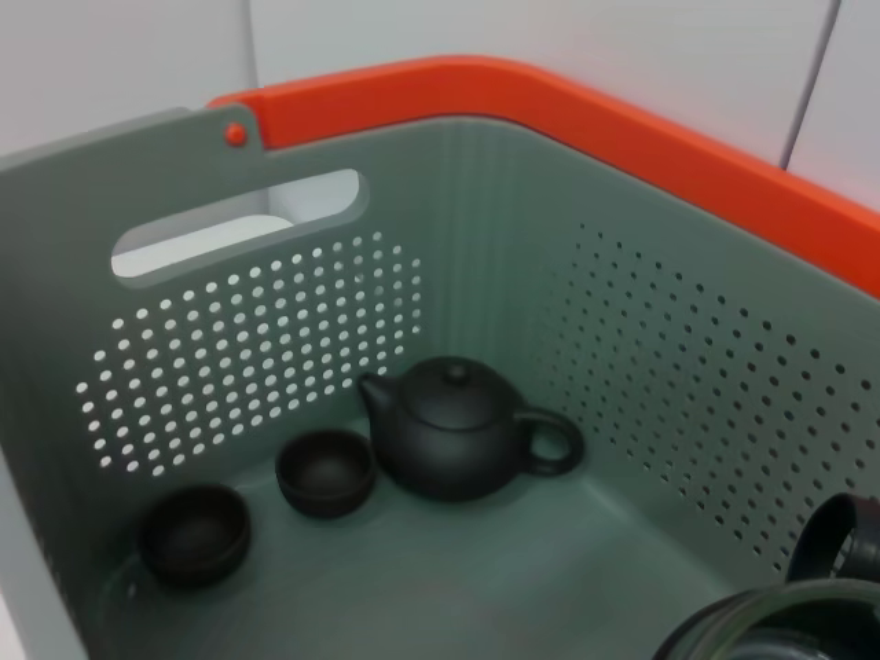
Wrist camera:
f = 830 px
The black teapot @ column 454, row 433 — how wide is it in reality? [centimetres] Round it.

Somewhere near 9 centimetres.

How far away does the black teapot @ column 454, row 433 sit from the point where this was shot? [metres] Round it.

Roughly 0.40 metres from the viewpoint.

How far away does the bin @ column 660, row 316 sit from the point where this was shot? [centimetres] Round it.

About 36 centimetres.

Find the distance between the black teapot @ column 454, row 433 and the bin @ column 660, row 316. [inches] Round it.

4 inches or so.

